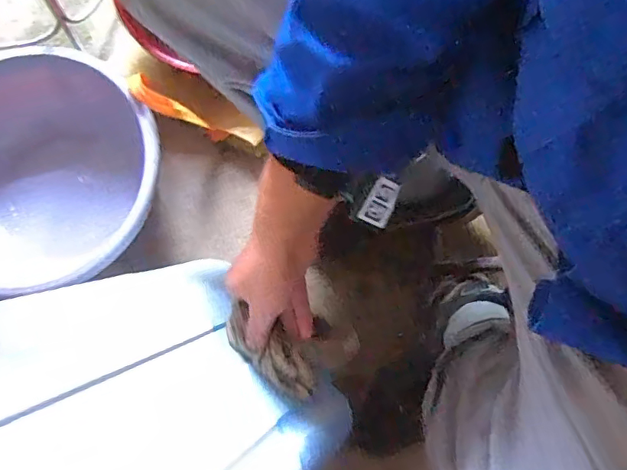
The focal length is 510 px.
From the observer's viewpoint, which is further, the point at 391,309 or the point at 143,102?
the point at 391,309

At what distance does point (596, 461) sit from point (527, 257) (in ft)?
0.455

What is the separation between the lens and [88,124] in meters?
0.809

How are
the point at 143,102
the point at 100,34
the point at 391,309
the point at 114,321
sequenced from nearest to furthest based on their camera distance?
the point at 114,321, the point at 143,102, the point at 391,309, the point at 100,34

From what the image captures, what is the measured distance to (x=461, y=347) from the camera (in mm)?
598

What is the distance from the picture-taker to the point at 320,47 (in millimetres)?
335

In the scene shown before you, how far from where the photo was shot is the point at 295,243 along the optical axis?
0.442 m

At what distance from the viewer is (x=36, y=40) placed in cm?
82.1

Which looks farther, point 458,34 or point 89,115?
point 89,115

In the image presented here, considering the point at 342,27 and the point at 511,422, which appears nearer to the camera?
the point at 342,27

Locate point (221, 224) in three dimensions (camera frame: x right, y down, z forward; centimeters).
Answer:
(-15.2, -1.8, 82.7)

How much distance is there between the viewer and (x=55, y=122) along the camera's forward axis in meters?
0.791

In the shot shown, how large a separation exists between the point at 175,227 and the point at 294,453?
1.472 feet

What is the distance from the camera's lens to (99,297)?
0.503 metres

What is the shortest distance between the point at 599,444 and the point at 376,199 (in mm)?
223

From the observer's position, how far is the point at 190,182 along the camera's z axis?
0.820 meters

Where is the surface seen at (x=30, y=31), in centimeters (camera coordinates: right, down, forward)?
(-50.5, -36.4, 87.0)

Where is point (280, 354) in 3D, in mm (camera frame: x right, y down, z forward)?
(-35, 122, 520)

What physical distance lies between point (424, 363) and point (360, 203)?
1.282 ft

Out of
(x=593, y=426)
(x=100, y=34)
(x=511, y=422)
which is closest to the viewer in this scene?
(x=593, y=426)

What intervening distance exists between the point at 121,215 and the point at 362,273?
0.402 metres

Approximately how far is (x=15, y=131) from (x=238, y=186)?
36.1 centimetres

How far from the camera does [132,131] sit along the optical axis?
82.3 centimetres
